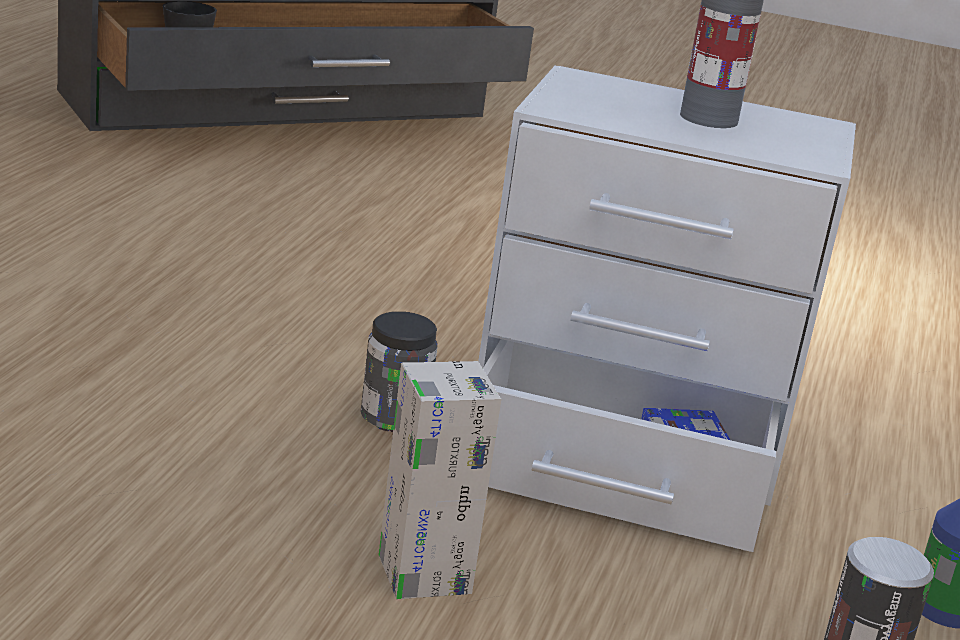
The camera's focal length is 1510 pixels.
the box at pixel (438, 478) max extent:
0.21m
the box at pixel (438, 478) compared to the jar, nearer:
The box
